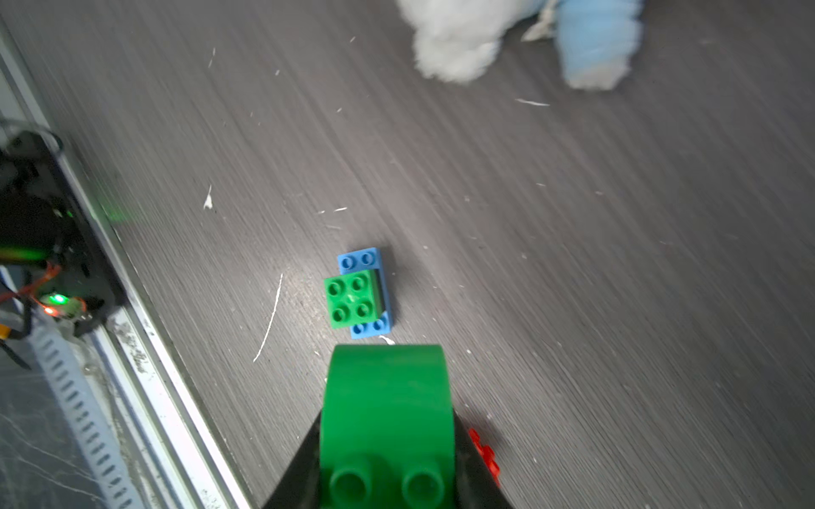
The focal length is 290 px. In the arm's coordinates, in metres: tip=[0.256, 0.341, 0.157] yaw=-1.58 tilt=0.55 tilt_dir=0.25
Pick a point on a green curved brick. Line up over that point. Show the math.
Green curved brick: at (386, 428)
Where the gripper would land: (394, 419)
Offset right in the picture: about 0.002 m
Offset up in the picture: about 0.011 m (as if seen from straight overhead; perspective puts the point's pixel below the landing spot)
Picture right, in the arm's axes = (cos(yaw), sin(yaw)) = (cos(-1.58), sin(-1.58)) = (-0.009, -1.000)
Picture up, in the arm's axes = (-sin(yaw), cos(yaw)) = (1.000, -0.009)
Move = offset right * picture right + offset up * picture up = 0.002 * (-0.009, -1.000) + 0.011 * (1.000, -0.009) = (0.011, -0.002) m
Goal = tip + move = (0.256, 0.341) + (0.011, -0.002) = (0.267, 0.339) m
Length of the move = sqrt(0.011^2 + (-0.002)^2) = 0.011 m
Lined up already (within 0.02 m)? 0.011 < 0.02, so yes
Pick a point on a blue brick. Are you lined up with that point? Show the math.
Blue brick: at (366, 258)
Where the gripper would land: (394, 419)
Offset right in the picture: about -0.043 m
Offset up in the picture: about 0.057 m
Picture right, in the arm's axes = (cos(yaw), sin(yaw)) = (cos(-1.58), sin(-1.58)) = (-0.009, -1.000)
Picture up, in the arm's axes = (-sin(yaw), cos(yaw)) = (1.000, -0.009)
Move = offset right * picture right + offset up * picture up = -0.043 * (-0.009, -1.000) + 0.057 * (1.000, -0.009) = (0.057, 0.042) m
Goal = tip + move = (0.256, 0.341) + (0.057, 0.042) = (0.313, 0.383) m
Length of the move = sqrt(0.057^2 + 0.042^2) = 0.071 m
Lined up (within 0.02 m)? 0.071 >= 0.02, so no
